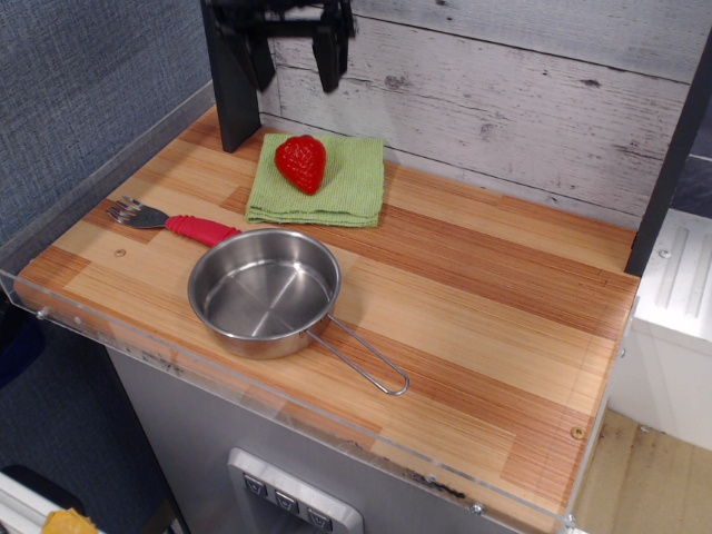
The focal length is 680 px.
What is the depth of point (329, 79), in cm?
45.9
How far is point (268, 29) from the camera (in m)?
0.451
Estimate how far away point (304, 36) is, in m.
0.447
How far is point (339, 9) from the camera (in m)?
0.439
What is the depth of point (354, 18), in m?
0.436
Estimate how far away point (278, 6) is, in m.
0.427
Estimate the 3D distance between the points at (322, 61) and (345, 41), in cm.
2.5
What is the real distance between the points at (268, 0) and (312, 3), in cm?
2.8
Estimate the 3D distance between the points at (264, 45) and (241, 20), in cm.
2.9
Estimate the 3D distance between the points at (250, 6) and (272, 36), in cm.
2.7
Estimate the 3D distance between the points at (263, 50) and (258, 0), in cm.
5.4
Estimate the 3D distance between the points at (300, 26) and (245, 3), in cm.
3.8
